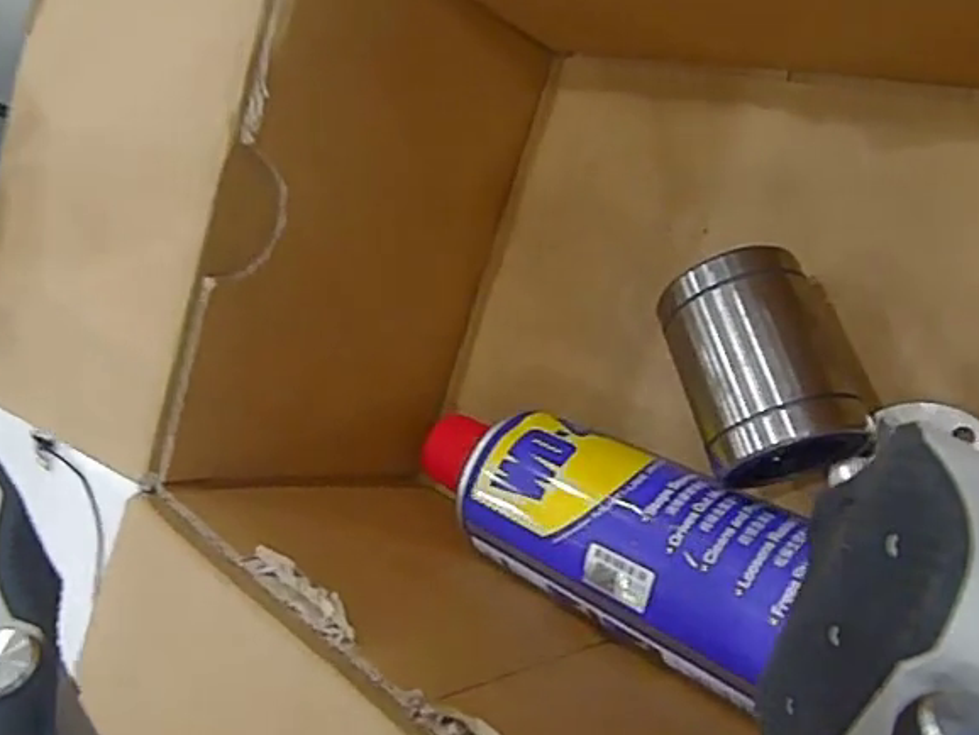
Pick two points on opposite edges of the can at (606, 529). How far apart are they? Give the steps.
Actual span ≈ 6.0 cm
Opposite edges: (577, 606), (638, 448)
Apparent span = √((638 - 577)² + (606 - 448)²) = 169 px
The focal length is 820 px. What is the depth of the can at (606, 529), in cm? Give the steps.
Distance = focal length · actual span / apparent span = 820 · 6.0 / 169 = 29.1 cm
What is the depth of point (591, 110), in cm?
36.1
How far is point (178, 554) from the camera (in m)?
0.286
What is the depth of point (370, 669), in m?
0.231
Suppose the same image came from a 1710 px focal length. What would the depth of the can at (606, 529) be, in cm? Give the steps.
Distance = focal length · actual span / apparent span = 1710 · 6.0 / 169 = 60.7 cm
